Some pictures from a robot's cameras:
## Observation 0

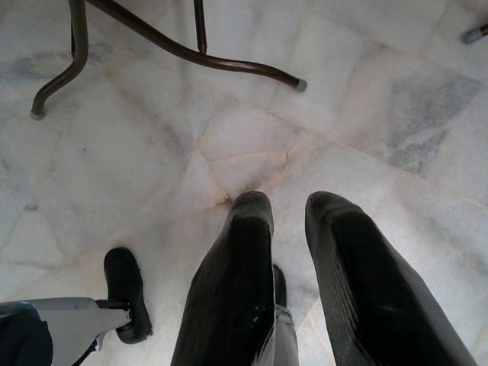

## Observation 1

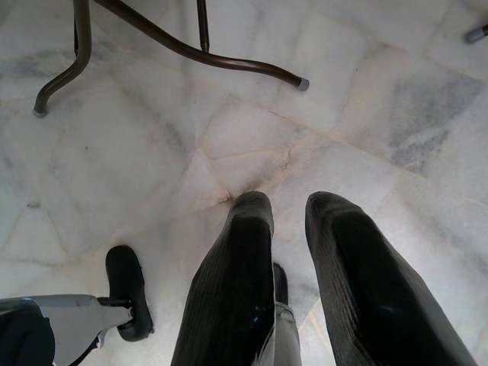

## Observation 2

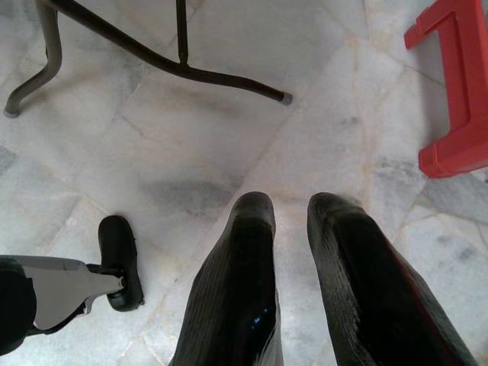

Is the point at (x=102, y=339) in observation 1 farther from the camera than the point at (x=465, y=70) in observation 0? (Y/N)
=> N
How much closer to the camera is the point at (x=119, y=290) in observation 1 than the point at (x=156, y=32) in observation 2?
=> 10.3 centimeters
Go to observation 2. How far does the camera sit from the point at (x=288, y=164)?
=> approximately 68.7 centimeters
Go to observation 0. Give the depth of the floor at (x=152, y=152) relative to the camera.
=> approximately 70.7 centimeters
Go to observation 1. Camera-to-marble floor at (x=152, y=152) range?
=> approximately 70.8 centimeters
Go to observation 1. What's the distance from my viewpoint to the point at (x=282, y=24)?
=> approximately 73.1 centimeters
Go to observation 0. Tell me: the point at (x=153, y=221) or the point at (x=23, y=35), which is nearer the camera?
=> the point at (x=153, y=221)
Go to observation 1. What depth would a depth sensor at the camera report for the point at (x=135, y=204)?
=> approximately 69.2 centimeters
